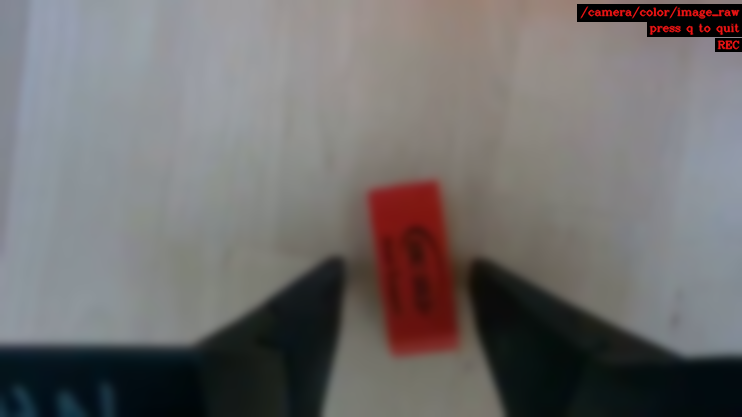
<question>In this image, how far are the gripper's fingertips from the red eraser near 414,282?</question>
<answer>0.4 inches</answer>
